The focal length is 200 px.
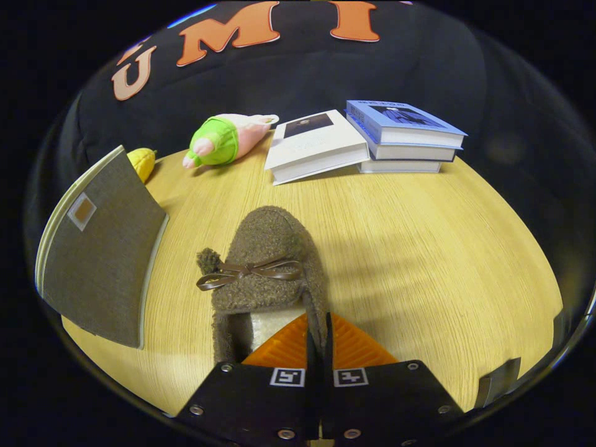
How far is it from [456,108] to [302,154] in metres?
0.717

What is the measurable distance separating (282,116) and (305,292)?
65.4 cm

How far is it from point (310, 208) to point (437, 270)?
7.04 inches

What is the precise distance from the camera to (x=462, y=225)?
0.202 metres

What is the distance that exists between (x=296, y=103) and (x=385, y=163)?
1.456 ft

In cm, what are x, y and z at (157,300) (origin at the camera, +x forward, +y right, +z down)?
(19.0, -17.9, 10.5)

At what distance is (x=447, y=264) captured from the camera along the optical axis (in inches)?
6.56

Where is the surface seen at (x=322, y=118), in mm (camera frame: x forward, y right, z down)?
(397, 47, -268)

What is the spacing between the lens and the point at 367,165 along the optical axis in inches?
12.09

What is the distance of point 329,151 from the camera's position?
0.279 meters

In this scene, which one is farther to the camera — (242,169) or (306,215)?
(242,169)

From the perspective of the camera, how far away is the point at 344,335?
102 millimetres

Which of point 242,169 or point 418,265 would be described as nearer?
point 418,265

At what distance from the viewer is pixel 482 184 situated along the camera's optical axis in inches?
10.40

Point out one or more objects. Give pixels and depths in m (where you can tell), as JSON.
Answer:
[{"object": "wooden table", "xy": [433, 248], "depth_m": 0.187}, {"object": "brown fleece slipper", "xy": [266, 267], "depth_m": 0.134}, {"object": "grey fabric storage box", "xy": [98, 254]}]

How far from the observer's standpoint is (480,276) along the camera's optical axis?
143mm

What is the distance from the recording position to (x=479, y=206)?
22.2cm

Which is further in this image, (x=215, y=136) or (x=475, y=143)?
(x=475, y=143)
